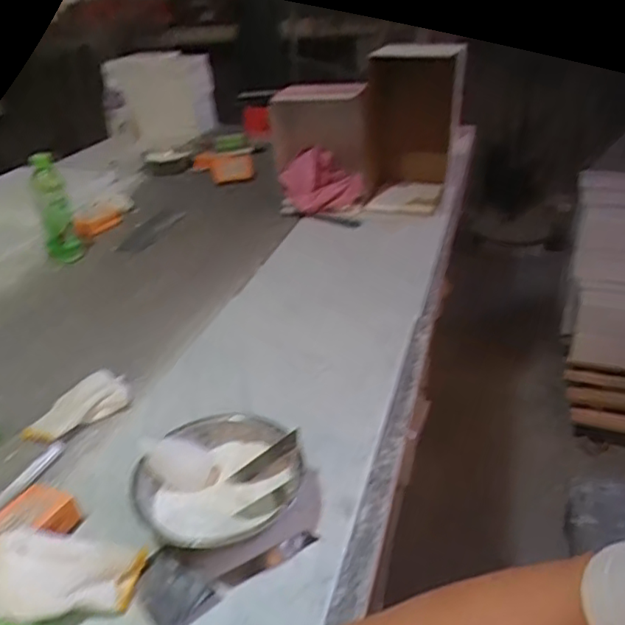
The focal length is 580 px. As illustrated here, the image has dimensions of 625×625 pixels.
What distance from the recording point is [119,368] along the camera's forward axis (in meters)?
0.824

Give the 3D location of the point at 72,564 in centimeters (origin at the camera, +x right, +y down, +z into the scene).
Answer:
(-20.3, 21.3, 49.3)

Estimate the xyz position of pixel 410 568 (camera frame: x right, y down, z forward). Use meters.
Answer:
(0.355, 0.931, 2.117)

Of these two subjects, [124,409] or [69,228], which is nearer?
[124,409]

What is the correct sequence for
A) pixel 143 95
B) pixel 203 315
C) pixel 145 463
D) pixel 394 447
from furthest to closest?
pixel 143 95 > pixel 203 315 > pixel 394 447 > pixel 145 463

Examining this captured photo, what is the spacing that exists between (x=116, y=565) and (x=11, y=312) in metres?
0.627

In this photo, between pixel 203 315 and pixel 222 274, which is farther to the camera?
pixel 222 274

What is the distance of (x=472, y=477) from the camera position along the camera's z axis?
6.386 feet

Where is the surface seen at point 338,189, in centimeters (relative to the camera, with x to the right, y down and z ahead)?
(5.6, -26.1, 124.0)

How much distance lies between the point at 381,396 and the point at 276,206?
0.705 m

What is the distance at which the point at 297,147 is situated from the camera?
1324mm

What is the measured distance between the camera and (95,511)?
1.953ft

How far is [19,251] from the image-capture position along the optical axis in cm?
117.2

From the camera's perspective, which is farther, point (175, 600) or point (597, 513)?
point (597, 513)

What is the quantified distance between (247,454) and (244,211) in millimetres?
846

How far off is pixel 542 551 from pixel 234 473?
1.853 meters

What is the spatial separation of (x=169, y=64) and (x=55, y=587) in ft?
5.069

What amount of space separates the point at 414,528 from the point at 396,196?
1329mm

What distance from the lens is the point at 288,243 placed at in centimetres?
113.0

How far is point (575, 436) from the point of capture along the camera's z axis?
1698mm

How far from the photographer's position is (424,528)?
6.800 ft

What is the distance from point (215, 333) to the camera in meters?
0.917

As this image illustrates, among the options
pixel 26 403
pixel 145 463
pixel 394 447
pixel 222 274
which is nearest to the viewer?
pixel 145 463
